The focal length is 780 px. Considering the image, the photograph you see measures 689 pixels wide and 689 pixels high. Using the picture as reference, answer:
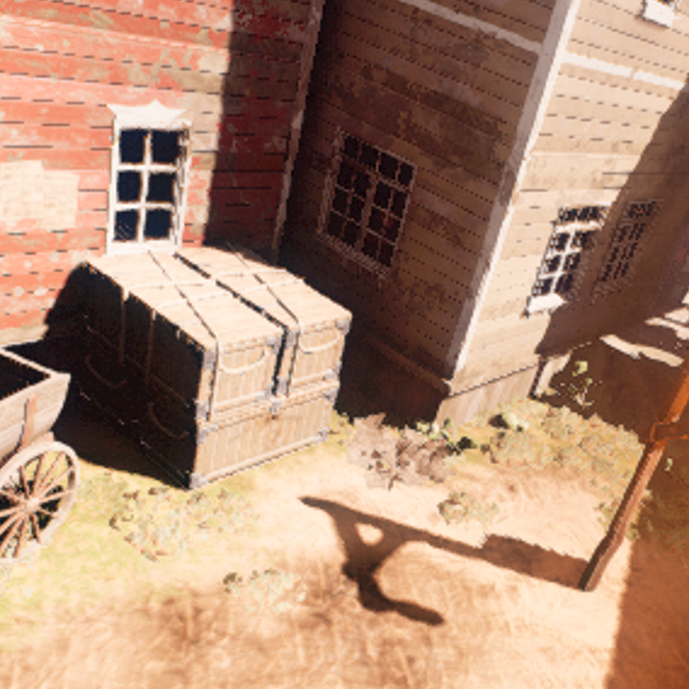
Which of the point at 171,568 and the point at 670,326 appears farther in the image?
the point at 670,326

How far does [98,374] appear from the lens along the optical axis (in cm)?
935

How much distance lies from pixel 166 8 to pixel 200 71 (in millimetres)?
721

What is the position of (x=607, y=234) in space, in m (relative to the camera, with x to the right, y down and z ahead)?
(3.98, -1.63, 11.36)

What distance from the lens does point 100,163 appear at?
877 centimetres

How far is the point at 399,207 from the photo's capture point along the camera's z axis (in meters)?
10.3

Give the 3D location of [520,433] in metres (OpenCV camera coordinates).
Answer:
(2.63, 1.33, 11.12)

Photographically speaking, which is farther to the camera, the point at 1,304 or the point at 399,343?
the point at 399,343

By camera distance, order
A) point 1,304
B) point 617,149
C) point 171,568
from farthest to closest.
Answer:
1. point 617,149
2. point 1,304
3. point 171,568

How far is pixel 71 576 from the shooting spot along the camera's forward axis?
726 cm

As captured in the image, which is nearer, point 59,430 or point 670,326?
point 59,430

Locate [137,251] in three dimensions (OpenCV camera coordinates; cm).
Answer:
(-222, -98, 948)

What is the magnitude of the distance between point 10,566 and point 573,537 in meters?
6.05

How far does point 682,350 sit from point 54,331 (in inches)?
390

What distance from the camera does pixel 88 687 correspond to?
6246mm

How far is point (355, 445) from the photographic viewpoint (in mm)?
9527

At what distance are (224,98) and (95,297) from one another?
104 inches

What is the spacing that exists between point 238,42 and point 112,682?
6.67m

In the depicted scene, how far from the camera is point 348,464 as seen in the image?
965 cm

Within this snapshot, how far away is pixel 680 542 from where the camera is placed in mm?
9286

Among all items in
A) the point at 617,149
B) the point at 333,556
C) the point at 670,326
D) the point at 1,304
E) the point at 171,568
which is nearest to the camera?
the point at 171,568

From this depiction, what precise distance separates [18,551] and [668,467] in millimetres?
8193

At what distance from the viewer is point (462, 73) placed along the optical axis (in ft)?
29.9
